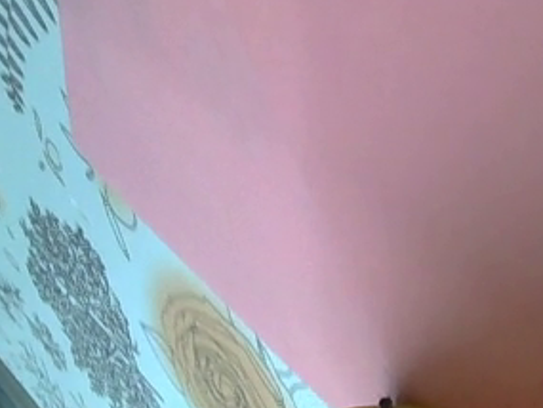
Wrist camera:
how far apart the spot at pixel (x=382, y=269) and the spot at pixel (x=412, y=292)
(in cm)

0.5 centimeters or so.

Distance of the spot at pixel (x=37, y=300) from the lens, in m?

Roughly 0.213 meters.

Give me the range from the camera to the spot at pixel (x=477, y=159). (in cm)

Somewhere near 6.5 centimeters.

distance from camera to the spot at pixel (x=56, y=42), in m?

The depth is 0.129 meters.

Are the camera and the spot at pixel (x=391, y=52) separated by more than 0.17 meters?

no

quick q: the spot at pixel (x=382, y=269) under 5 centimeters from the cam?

no

